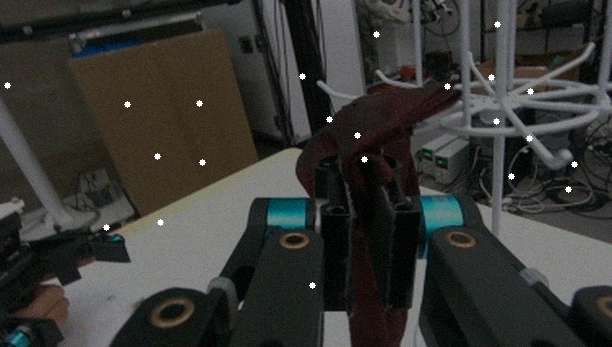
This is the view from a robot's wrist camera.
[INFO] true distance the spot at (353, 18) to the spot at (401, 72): 0.7 metres
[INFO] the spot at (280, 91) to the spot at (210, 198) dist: 0.9 metres
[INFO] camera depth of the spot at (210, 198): 0.6 metres
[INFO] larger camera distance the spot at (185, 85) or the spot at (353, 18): the spot at (353, 18)
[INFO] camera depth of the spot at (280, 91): 1.4 metres
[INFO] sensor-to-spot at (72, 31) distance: 1.0 metres
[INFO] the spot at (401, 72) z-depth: 3.1 metres
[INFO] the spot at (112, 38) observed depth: 1.9 metres
